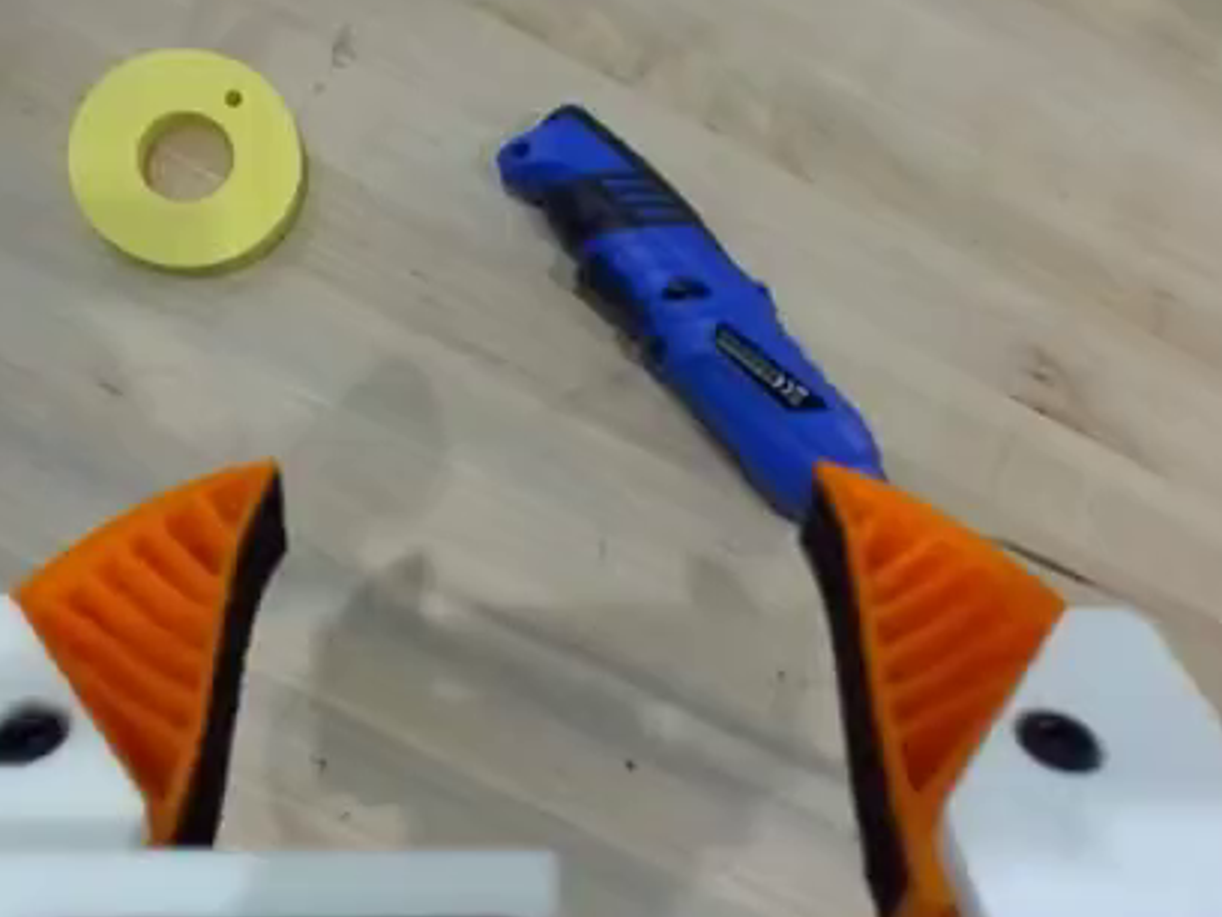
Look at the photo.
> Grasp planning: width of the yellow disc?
approx. 8.9 centimetres
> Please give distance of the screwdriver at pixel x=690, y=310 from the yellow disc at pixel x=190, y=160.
approx. 20.9 centimetres
